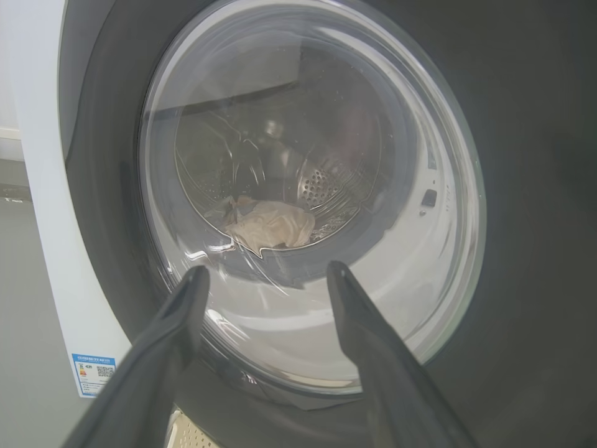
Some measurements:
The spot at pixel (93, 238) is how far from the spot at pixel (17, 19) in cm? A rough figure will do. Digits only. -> 22
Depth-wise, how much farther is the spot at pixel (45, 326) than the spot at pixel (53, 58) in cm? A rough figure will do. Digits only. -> 33
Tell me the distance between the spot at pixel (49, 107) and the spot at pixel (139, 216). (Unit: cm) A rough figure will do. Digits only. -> 14
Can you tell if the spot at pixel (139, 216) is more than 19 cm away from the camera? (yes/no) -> yes
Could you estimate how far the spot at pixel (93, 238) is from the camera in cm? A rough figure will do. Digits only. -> 32
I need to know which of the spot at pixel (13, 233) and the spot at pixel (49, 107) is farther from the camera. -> spot at pixel (13, 233)
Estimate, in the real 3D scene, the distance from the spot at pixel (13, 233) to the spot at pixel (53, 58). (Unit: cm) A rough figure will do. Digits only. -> 90
